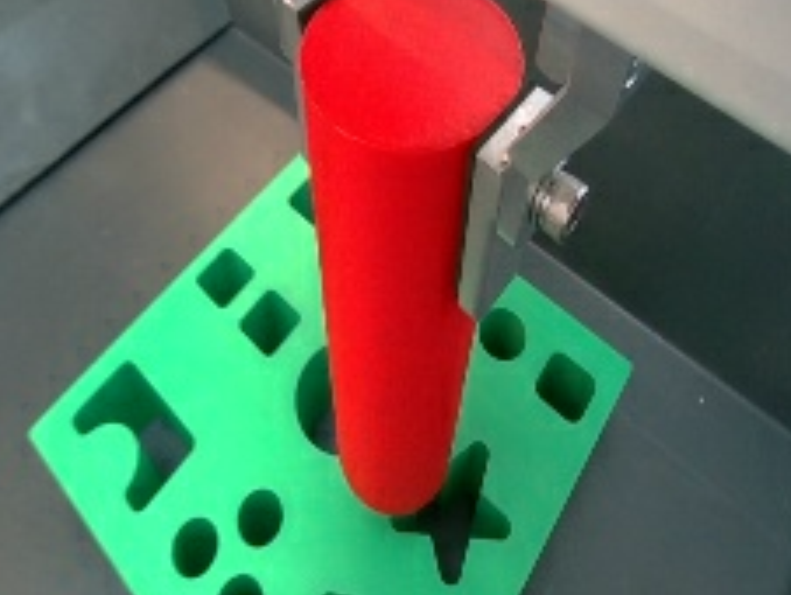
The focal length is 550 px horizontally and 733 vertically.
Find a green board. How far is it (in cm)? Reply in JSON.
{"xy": [274, 512], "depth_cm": 28.0}
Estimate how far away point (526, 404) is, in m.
0.284
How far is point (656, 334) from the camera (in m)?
0.358
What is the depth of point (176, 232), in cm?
40.6
